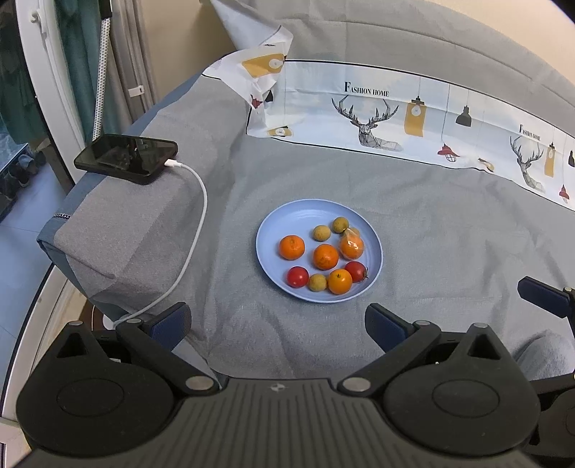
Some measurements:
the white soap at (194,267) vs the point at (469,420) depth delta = Not in view.
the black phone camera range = 28.7 centimeters.
